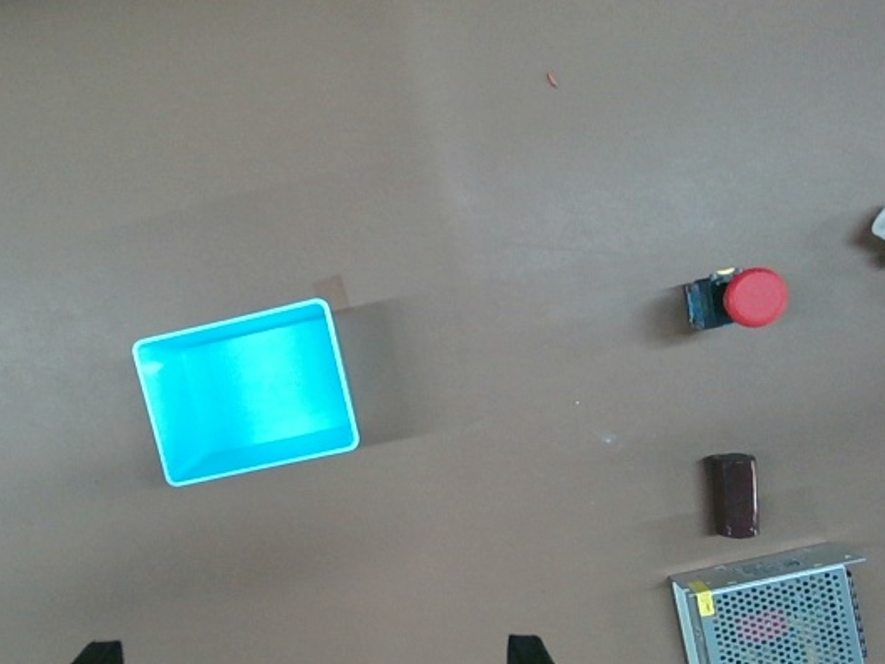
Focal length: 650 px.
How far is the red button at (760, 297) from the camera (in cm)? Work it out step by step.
Actual span ≈ 3.9 cm
Opposite edges: (725, 297), (787, 297)
Span in pixels = 787 - 725 = 62 px
Distance = focal length · actual span / span in pixels = 650 · 3.9 / 62 = 40.9 cm
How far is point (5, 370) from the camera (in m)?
0.537
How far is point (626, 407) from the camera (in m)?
0.506
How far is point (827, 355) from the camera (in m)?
0.491
